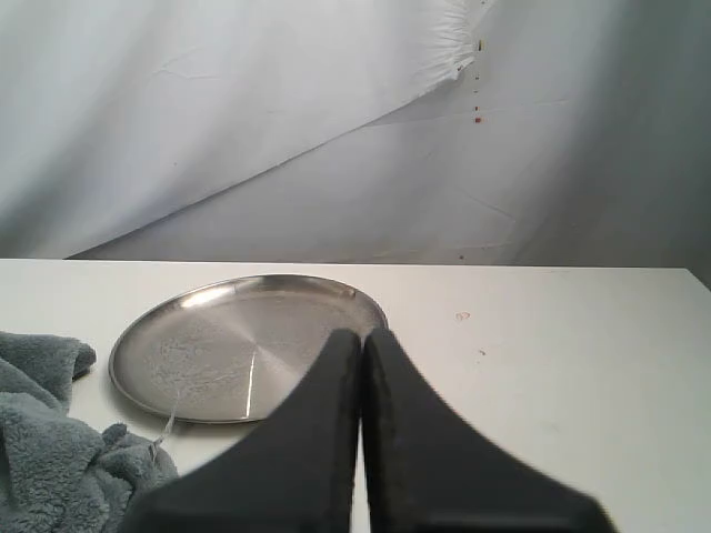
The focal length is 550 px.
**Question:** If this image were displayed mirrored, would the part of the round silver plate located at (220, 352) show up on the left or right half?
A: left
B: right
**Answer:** B

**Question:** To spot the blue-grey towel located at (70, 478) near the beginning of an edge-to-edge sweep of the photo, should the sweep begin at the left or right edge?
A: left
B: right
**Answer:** A

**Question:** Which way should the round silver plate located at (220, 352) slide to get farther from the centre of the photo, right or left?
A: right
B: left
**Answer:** B

